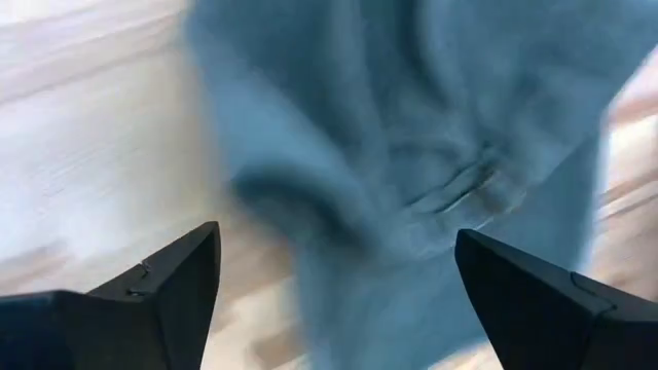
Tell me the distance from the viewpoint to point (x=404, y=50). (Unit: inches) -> The camera is 5.6 inches from point (x=404, y=50).
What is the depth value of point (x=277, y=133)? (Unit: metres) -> It's about 0.142 metres away.
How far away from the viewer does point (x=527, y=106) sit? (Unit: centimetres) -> I'd estimate 15.4 centimetres.
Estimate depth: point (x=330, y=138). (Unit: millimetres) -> Its depth is about 147 millimetres.
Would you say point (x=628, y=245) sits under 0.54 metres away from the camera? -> Yes
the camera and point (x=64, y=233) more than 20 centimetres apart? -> No
